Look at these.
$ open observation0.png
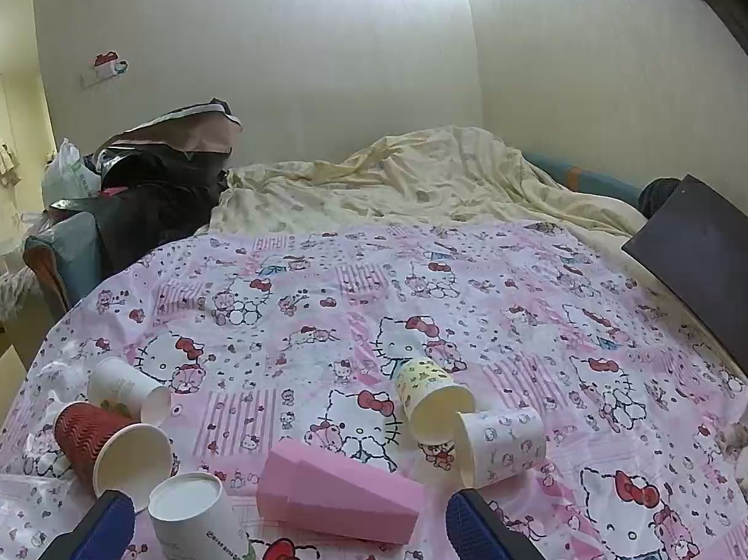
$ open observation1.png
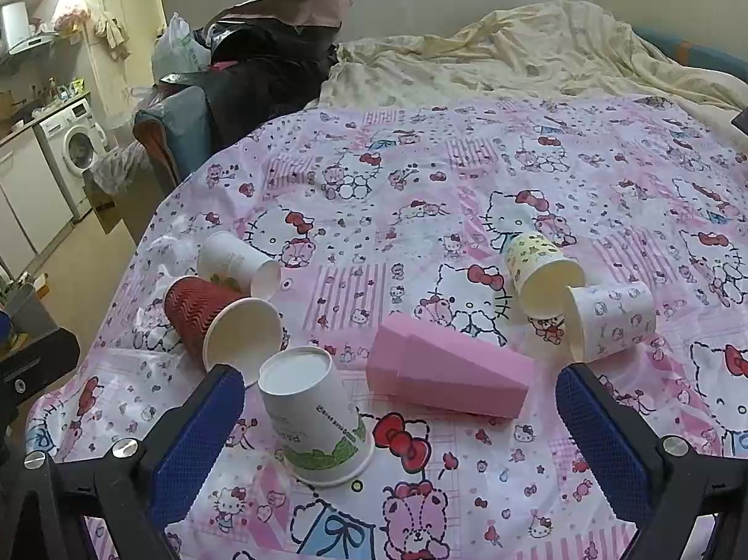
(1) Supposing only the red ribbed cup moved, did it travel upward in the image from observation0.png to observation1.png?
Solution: Yes
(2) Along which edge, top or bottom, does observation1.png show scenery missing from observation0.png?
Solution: Bottom
